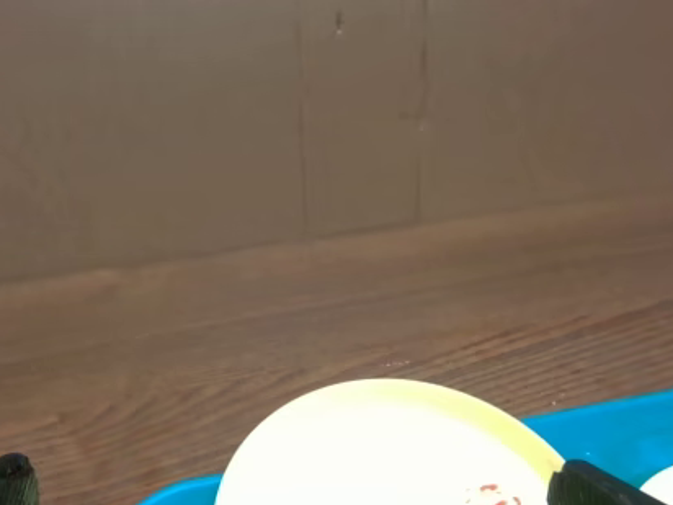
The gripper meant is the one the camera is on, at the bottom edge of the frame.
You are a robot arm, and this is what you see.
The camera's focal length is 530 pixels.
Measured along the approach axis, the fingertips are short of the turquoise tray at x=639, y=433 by 18.8 cm.
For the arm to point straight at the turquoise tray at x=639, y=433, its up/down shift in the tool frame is 15.2 cm down.
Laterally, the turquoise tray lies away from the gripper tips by 21.7 cm right.
